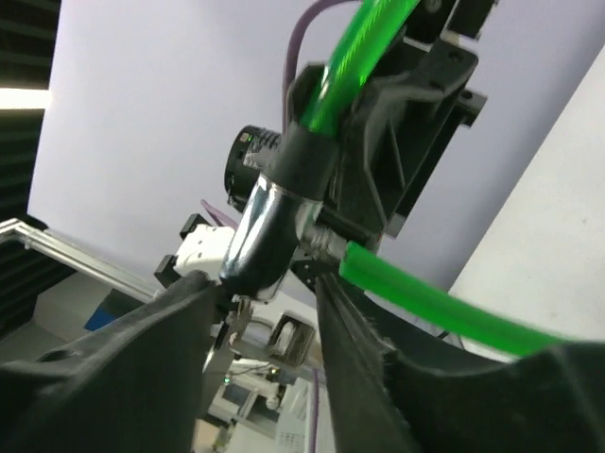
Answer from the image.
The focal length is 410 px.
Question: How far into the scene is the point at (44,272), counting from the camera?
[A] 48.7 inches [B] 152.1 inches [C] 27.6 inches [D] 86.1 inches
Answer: B

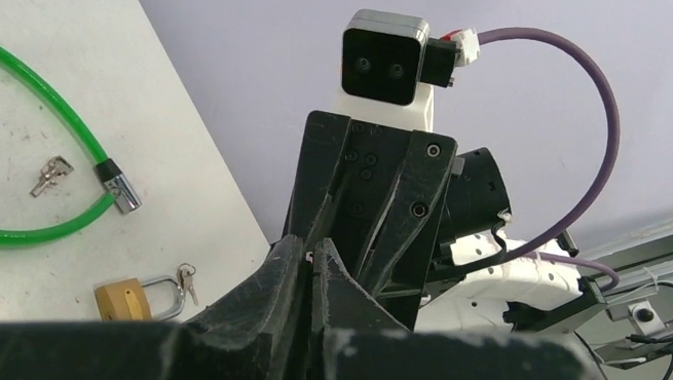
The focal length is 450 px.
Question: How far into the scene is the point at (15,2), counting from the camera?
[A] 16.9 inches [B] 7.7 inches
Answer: A

